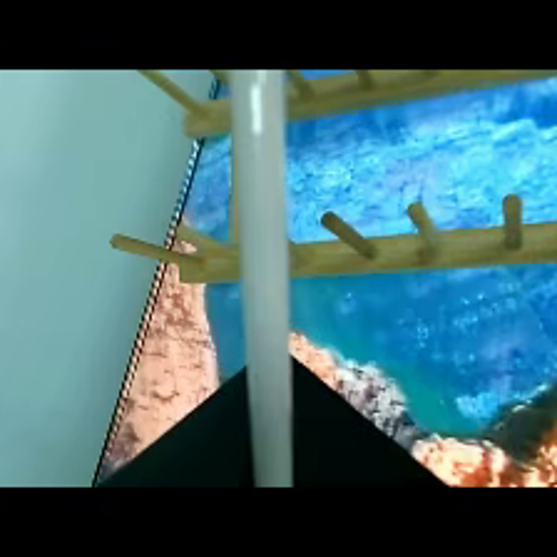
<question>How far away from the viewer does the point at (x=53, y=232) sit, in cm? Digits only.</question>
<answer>45.2</answer>
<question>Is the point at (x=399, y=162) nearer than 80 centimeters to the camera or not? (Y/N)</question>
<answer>Y</answer>
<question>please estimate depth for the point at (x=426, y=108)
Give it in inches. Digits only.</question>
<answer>14.5</answer>
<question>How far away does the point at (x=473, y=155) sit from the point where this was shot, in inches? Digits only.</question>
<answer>13.8</answer>
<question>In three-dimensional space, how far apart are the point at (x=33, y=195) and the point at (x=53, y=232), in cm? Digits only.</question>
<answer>3.1</answer>
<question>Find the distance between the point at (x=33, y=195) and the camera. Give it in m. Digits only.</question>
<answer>0.437</answer>
